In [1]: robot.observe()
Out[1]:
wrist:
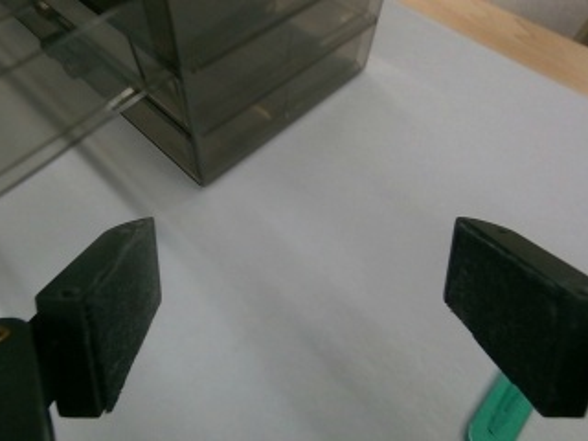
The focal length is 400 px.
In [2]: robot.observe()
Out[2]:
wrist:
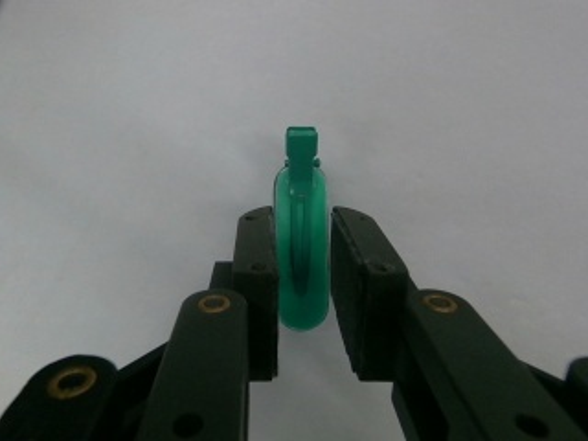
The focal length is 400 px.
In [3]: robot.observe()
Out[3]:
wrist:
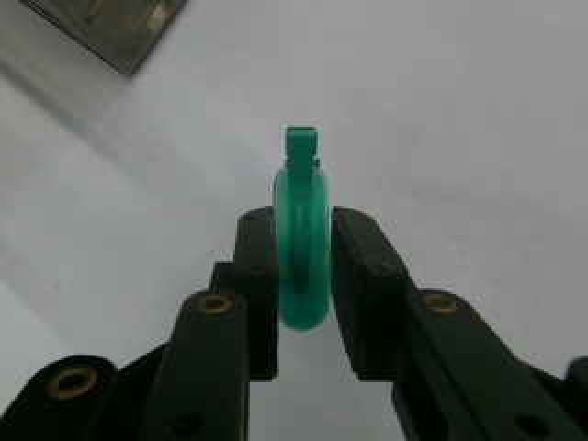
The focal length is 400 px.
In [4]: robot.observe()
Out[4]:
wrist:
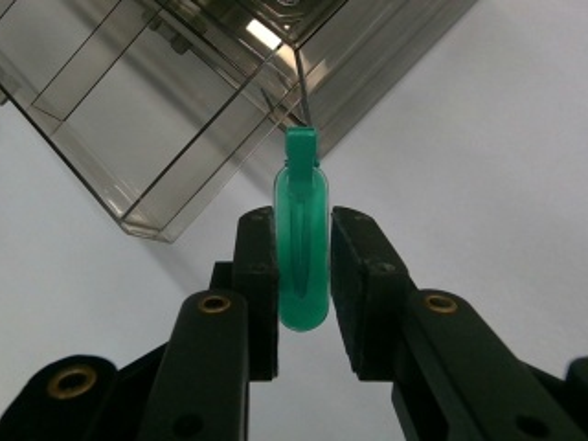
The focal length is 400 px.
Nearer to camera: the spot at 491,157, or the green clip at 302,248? The green clip at 302,248
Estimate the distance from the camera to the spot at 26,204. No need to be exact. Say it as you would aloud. Twenty-four centimetres
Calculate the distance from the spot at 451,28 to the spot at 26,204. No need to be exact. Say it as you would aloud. Twenty-seven centimetres
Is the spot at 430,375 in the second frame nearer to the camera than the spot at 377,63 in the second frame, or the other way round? The spot at 430,375 in the second frame
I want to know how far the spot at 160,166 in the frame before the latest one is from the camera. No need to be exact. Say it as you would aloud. Sixteen centimetres
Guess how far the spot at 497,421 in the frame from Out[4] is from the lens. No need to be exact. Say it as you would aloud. Five centimetres
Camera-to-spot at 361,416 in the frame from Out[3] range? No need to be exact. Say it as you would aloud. Fourteen centimetres
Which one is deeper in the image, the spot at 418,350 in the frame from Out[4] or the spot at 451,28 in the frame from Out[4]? The spot at 451,28 in the frame from Out[4]
